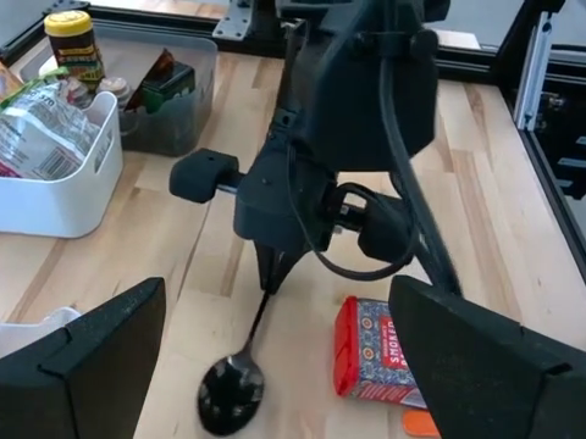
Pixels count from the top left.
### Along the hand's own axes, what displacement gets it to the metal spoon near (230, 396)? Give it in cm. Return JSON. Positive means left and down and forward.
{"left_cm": 2.0, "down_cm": 16.3, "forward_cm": 13.1}

